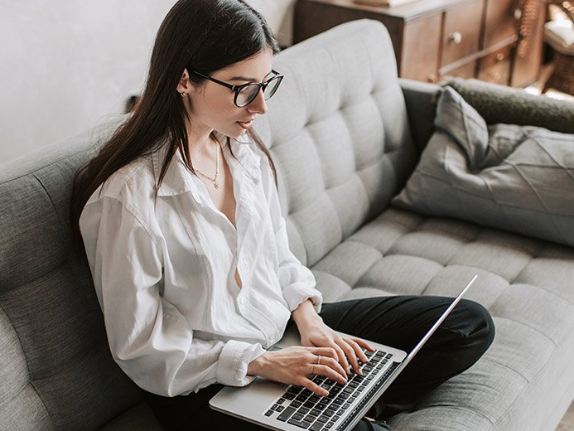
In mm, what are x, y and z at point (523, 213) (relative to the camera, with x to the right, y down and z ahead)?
(575, -5, 2178)

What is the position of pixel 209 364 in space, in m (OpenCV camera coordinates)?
(-0.12, 0.24, 1.42)

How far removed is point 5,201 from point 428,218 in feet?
4.15

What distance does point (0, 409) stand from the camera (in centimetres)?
137

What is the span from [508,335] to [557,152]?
0.59 meters

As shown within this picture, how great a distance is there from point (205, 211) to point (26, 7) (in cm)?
113

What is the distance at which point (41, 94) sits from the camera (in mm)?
2427

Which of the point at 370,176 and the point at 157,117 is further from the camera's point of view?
the point at 370,176

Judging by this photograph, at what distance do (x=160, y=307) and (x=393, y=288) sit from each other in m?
0.76

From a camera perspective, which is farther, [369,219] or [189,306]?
[369,219]

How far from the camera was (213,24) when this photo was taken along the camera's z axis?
1.36 m

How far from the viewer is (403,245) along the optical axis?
220 centimetres

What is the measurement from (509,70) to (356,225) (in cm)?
203

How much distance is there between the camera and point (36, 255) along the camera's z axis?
1.42 meters

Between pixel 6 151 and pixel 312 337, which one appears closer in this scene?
pixel 312 337

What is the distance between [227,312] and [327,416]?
250 millimetres

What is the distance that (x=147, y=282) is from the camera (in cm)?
135

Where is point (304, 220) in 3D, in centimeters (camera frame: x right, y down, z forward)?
(4, 1, 207)

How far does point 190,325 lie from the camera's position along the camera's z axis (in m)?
1.44

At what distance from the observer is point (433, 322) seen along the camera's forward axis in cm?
165

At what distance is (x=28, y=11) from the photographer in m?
2.30
